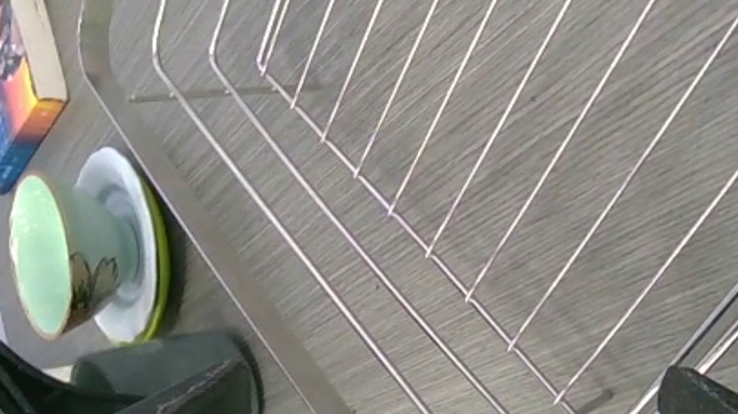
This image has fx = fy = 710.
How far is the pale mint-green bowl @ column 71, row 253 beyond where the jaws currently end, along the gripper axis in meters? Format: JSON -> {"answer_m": 0.237}
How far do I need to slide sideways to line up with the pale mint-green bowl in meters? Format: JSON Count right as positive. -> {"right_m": -0.260}
